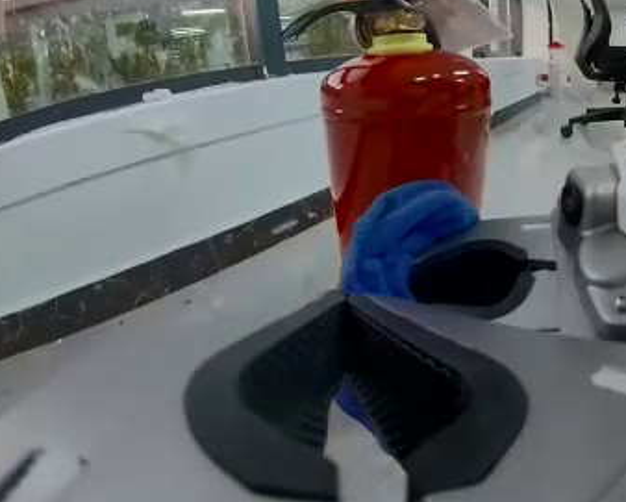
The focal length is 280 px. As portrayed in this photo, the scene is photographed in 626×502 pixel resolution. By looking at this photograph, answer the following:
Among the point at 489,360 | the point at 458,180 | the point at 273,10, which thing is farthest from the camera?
the point at 273,10

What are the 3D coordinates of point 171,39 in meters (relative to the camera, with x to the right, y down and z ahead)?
(-0.437, -0.575, 0.613)

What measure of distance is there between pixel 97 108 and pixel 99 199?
32.8 centimetres

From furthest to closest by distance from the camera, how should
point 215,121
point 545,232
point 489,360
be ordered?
point 215,121 → point 545,232 → point 489,360

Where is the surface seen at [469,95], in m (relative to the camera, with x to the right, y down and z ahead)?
(0.092, -0.085, 0.129)

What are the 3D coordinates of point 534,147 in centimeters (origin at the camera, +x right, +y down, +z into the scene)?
(98.7, -39.6, 96.2)

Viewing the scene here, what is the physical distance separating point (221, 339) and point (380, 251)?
0.442 meters

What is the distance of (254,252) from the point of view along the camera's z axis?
687mm

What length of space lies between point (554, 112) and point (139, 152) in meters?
2.305

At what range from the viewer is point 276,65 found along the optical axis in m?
0.725

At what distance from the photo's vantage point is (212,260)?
24.93 inches

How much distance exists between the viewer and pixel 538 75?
4.884ft

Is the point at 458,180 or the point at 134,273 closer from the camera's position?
the point at 458,180

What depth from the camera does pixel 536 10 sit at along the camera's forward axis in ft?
4.536

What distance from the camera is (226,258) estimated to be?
2.141 feet

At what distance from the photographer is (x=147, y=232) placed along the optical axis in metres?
0.528

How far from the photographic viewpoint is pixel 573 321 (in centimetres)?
7.7

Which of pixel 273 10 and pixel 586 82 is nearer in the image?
pixel 273 10

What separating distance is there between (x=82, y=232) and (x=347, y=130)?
0.542 meters

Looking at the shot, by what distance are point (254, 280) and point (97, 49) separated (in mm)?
742

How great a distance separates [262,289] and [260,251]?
0.127 meters

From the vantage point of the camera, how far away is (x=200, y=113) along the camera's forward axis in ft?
1.558

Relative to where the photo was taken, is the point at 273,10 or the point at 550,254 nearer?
the point at 550,254
